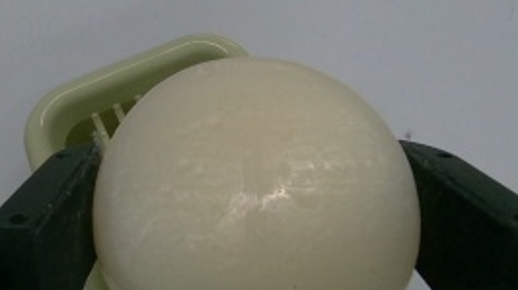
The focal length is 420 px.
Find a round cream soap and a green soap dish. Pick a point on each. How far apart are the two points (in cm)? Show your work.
Round cream soap: pixel (258, 217), depth ≈ 7.1 cm
Green soap dish: pixel (76, 113), depth ≈ 15.3 cm
Gap in the image plane ≈ 5.9 cm
Depth gap = 15.3 - 7.1 = 8.2 cm
Straight-line distance = √(gap in the image plane² + depth gap²) = √(5.9² + 8.2²) = 10.1 cm
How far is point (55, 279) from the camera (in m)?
0.07
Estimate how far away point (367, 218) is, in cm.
7.4
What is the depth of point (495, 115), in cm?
17.9
